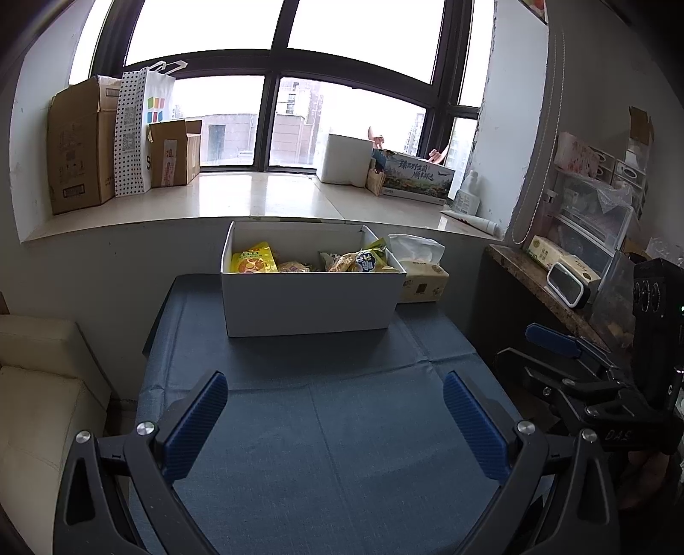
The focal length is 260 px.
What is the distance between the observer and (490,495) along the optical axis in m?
0.23

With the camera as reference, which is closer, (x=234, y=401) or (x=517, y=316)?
(x=234, y=401)

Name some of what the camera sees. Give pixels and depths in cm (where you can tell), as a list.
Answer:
- dotted paper bag (139, 132): 46.9 cm
- yellow packet (252, 261): 45.4 cm
- worktop (325, 427): 30.4 cm
- window ledge (240, 199)

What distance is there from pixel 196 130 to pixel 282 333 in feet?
2.82

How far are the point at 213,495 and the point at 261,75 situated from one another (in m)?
1.18

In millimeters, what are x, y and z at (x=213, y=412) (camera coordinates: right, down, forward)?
(-48, 45, 87)

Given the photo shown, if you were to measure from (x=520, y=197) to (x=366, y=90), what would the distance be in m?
0.74

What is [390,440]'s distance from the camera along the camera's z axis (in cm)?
30.1

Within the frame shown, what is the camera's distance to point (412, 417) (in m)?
0.33

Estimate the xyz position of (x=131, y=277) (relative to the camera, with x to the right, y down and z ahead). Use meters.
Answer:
(-0.480, -0.043, 0.472)

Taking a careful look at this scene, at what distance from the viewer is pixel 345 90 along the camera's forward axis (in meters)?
0.83

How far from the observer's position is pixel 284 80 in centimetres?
74.5

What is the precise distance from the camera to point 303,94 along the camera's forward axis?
0.80 meters

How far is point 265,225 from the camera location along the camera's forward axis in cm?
51.1

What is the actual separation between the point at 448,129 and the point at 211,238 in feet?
3.54

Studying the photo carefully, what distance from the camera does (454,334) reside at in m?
0.50

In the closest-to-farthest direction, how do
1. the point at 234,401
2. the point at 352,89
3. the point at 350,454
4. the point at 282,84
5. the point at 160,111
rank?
the point at 350,454
the point at 234,401
the point at 160,111
the point at 282,84
the point at 352,89

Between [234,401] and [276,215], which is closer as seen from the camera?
[234,401]
